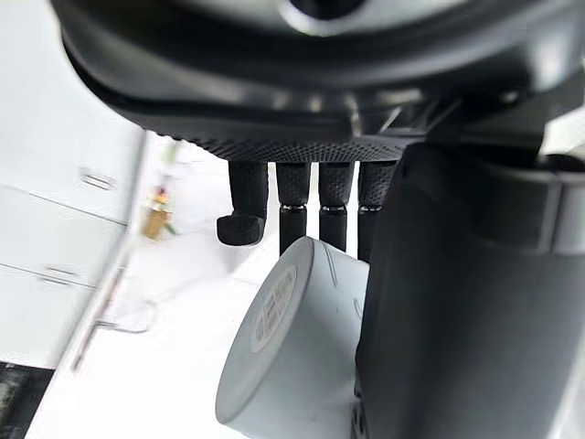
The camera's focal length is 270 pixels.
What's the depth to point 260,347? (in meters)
I'd say 0.076 meters.
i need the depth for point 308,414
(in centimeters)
Roughly 6.5 centimeters.
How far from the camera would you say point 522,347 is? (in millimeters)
Approximately 39 millimeters.
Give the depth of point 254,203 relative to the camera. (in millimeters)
Roughly 137 millimeters from the viewpoint.
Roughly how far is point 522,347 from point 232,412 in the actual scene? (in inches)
I get 2.6 inches.
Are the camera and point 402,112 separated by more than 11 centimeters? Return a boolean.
False
